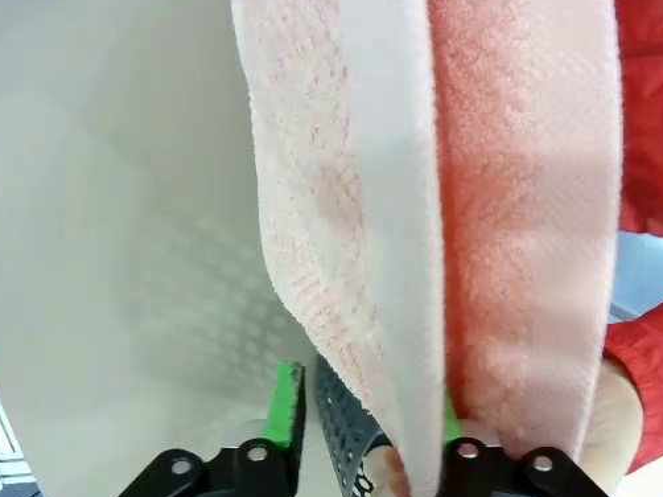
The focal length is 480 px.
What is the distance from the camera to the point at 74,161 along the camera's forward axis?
15.24 inches

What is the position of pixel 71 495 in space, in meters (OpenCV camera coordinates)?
(-0.315, 0.291, 0.460)

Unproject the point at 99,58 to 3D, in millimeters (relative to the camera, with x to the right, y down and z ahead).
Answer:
(-208, -171, 371)

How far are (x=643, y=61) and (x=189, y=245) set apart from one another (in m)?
0.437

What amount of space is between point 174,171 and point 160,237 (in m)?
0.063

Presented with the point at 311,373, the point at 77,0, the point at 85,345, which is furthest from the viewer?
the point at 311,373

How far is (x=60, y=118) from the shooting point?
373mm

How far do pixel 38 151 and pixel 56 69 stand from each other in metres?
0.076

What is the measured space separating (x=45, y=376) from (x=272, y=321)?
251mm

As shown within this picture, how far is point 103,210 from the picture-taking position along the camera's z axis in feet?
1.334

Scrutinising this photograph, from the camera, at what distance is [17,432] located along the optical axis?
1.391ft

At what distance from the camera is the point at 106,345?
1.433 feet

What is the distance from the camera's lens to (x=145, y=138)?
1.320ft

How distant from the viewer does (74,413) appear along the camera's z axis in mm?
441

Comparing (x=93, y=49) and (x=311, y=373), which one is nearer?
(x=93, y=49)

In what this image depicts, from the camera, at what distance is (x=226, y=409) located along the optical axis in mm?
493

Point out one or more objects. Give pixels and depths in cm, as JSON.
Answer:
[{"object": "basket", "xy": [344, 435], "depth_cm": 38.1}]

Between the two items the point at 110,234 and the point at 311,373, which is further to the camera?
the point at 311,373
